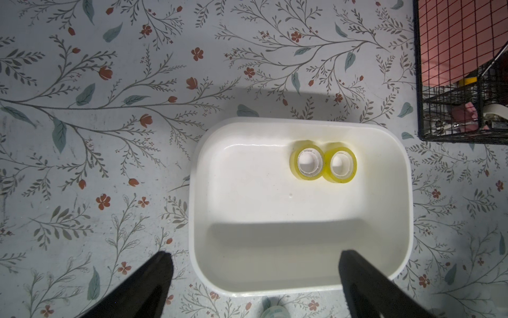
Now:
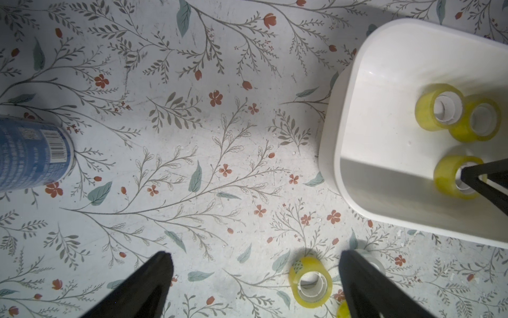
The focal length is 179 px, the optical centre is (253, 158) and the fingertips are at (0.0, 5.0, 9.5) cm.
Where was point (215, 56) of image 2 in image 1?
[97, 163]
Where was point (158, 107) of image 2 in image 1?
[43, 225]
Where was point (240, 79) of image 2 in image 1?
[126, 178]
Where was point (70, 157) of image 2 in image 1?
out of view
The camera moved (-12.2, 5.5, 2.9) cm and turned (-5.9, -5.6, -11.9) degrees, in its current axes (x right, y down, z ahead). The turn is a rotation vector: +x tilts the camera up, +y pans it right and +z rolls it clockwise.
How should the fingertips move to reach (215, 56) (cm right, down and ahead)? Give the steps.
In image 1: (97, 163)
Lens distortion: small
Corrected for the turn = (97, 163) rotated by (5.9, 5.6, 11.9) degrees = (128, 116)
Shift in x = 128 - 215 = -87 px
Pixels from centre = 128 - 253 = -125 px
Depth = (focal length · move right - pixels from centre · move ahead) / shift = (179 · (-12.2) - (-125) · 2.9) / (-87) = (-2183.8 - (-362.5)) / (-87) = -1821.3 / (-87) = 20.9 cm
Right of the camera ≈ -4.5 cm
Down from the camera ≈ -11.2 cm
From the fingertips = (right, down, depth) - fingertips = (-4.5, -11.2, 20.9) - (0.0, 5.0, 9.5) = (-4.5, -16.2, 11.4) cm
Between the fingers? no
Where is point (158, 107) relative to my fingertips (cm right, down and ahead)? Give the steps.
In image 1: (43, 225)
Lens distortion: small
Corrected for the turn = (43, 225) rotated by (5.9, 5.6, 11.9) degrees = (78, 162)
Shift in x = 78 - 158 = -80 px
Pixels from centre = 78 - 253 = -175 px
Depth = (focal length · move right - pixels from centre · move ahead) / shift = (179 · (-12.2) - (-175) · 2.9) / (-80) = (-2183.8 - (-507.5)) / (-80) = -1676.3 / (-80) = 21.0 cm
Right of the camera ≈ -11.3 cm
Down from the camera ≈ -5.5 cm
From the fingertips = (right, down, depth) - fingertips = (-11.3, -5.5, 21.0) - (0.0, 5.0, 9.5) = (-11.3, -10.5, 11.5) cm
Between the fingers? no
